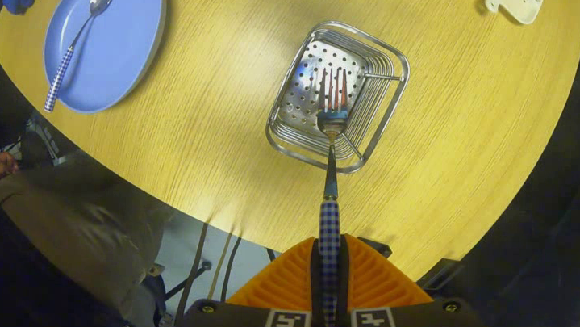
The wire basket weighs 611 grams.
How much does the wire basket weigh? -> 611 grams
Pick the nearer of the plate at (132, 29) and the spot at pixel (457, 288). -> the plate at (132, 29)
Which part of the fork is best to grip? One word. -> Handle
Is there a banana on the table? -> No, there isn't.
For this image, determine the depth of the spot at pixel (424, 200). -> 302 mm
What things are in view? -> Fork, wire basket, plate, spoon, table, gripper
